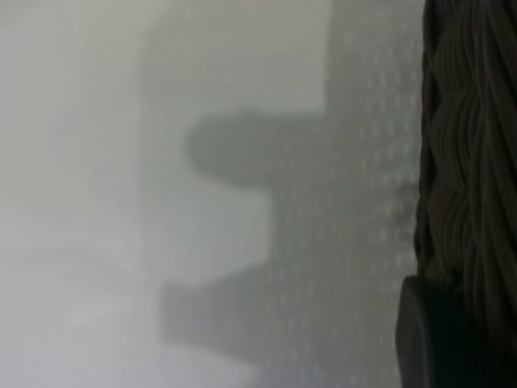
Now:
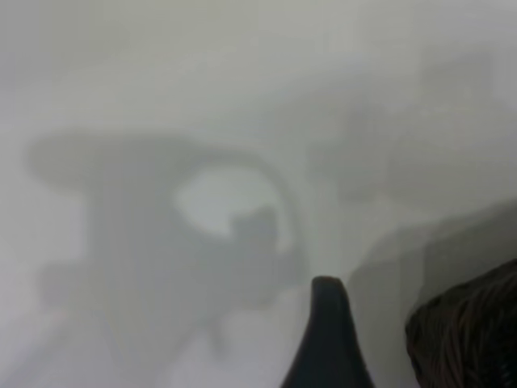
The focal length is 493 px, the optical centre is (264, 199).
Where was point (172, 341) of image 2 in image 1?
out of view
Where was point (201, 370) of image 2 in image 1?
out of view
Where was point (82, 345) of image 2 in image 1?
out of view
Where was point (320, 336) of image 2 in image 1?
on the gripper
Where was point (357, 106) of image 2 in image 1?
out of view
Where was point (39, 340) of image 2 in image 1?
out of view
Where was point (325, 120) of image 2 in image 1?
out of view
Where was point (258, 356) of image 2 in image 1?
out of view
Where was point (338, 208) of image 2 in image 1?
out of view
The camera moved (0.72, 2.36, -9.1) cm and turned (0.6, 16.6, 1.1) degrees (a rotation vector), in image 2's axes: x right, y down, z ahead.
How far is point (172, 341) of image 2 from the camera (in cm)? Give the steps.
Match in image 1: out of view, so can't triangulate
Depth ≈ 30.4 cm
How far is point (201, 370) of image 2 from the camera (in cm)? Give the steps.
Match in image 1: out of view, so can't triangulate
Depth ≈ 30.7 cm
